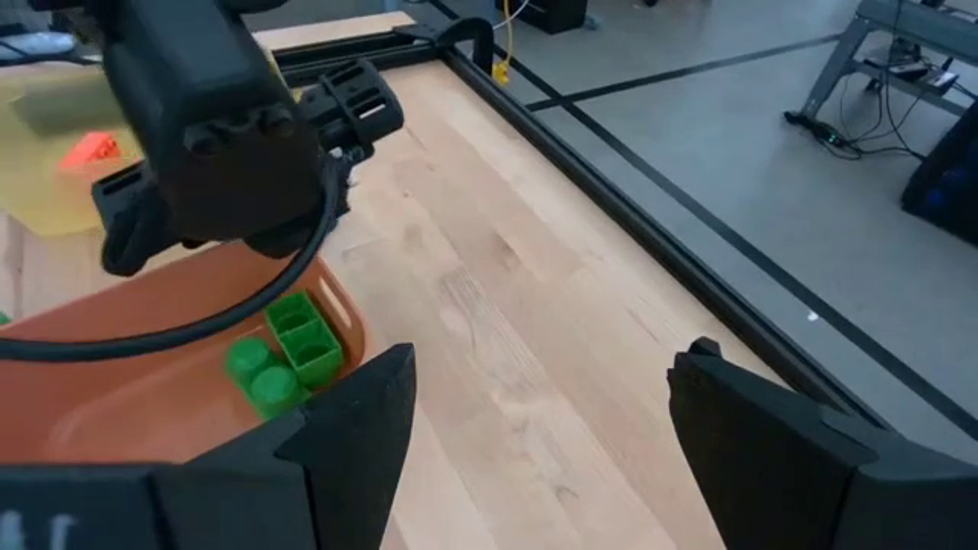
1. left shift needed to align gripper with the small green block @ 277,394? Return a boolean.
true
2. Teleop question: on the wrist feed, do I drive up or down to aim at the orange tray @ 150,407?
The gripper should go down.
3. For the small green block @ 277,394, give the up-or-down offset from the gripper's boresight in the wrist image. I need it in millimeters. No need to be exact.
About 115 millimeters down.
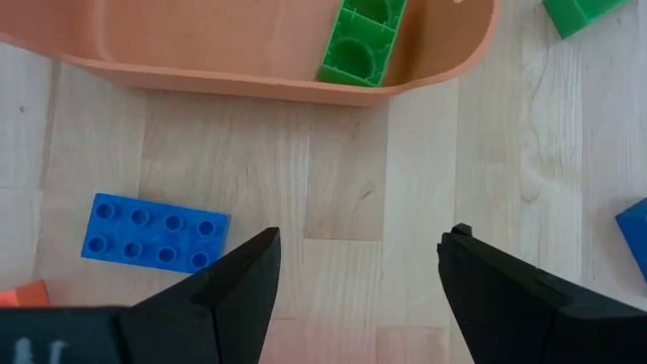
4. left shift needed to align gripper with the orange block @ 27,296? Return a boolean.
true
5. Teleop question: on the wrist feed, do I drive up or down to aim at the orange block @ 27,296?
The gripper should go down.
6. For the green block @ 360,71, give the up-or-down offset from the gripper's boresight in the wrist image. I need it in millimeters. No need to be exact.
About 50 millimeters up.
